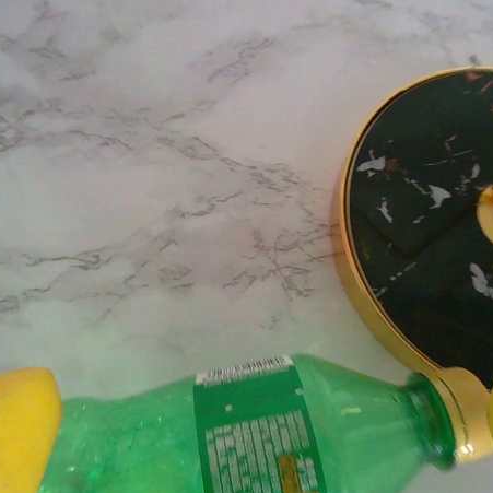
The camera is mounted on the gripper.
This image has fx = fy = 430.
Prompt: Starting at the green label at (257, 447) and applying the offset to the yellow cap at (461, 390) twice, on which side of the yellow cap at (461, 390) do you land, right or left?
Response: Right

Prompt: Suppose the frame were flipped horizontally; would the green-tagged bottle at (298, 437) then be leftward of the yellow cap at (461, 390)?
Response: No

